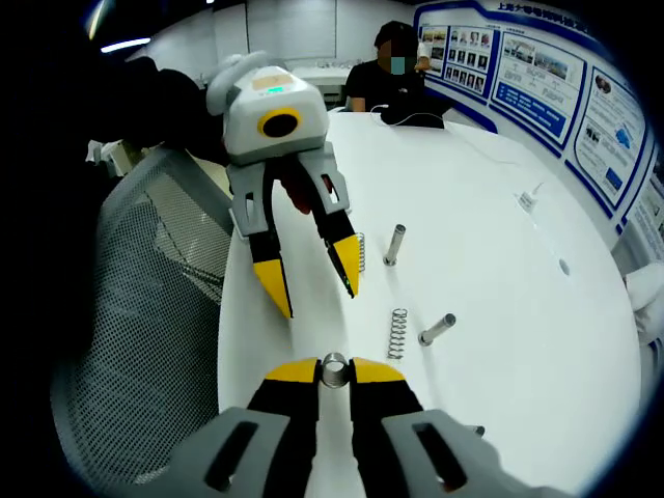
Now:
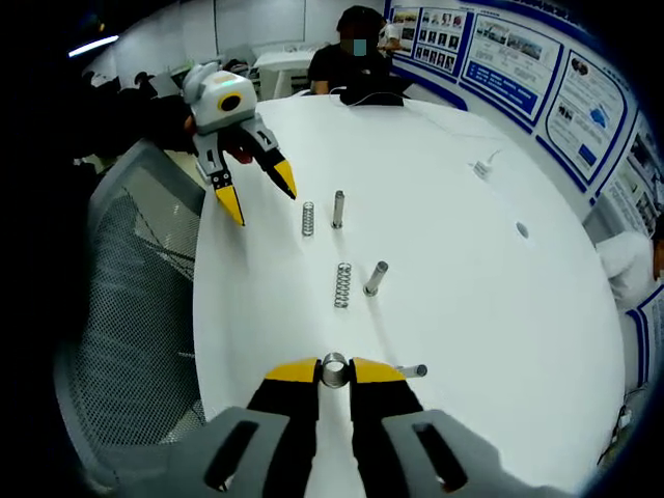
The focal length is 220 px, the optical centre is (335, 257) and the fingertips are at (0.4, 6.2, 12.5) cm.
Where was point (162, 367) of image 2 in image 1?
[177, 411]
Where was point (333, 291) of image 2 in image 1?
[386, 339]
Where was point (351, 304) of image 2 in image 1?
[405, 356]
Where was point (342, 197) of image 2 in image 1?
[402, 232]
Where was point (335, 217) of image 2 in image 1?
[390, 253]
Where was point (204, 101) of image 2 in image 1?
[239, 115]
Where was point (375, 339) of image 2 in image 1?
[425, 389]
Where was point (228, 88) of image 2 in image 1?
[280, 99]
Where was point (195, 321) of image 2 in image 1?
[219, 353]
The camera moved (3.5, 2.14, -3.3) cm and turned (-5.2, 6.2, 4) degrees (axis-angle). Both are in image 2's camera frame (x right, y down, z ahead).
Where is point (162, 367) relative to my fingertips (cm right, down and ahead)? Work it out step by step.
Same point in image 1: (177, 411)
Lens distortion: too large to triangulate
Estimated depth ≈ 17.1 cm
Right of the camera ≈ -20.2 cm
Down from the camera ≈ 12.9 cm
From the fingertips = (right, down, depth) - fingertips = (-20.2, 12.9, 17.1) - (0.4, 6.2, 12.5) = (-20.6, 6.7, 4.6) cm
Between the fingers? no
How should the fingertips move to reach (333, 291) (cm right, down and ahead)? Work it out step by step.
Same point in image 1: (386, 339)
Lens distortion: too large to triangulate
Estimated depth ≈ 24.9 cm
Right of the camera = (x - centre x) × depth / focal length = (333 - 335) × 24.9 / 220 = -0.2 cm
Down from the camera = (y - centre y) × depth / focal length = (291 - 257) × 24.9 / 220 = 3.8 cm
From the fingertips = (right, down, depth) - fingertips = (-0.2, 3.8, 24.9) - (0.4, 6.2, 12.5) = (-0.6, -2.4, 12.4) cm
Between the fingers? no
